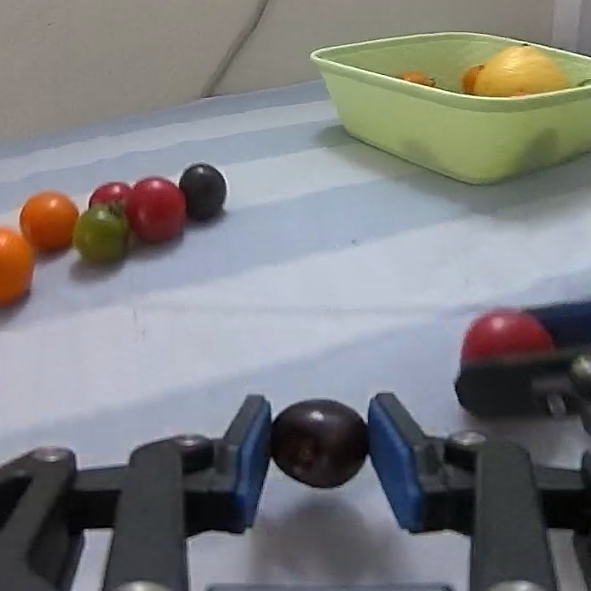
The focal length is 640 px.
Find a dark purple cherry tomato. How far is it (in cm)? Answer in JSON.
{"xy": [318, 443], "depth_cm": 13.6}
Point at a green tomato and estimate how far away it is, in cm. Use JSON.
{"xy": [99, 232], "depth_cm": 26.4}
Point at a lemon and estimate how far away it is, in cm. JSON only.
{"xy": [519, 72], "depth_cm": 36.2}
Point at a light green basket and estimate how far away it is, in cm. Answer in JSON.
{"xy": [472, 140], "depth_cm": 31.8}
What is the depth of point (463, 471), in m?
0.10
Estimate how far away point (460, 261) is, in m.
0.27
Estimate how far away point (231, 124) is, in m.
0.45
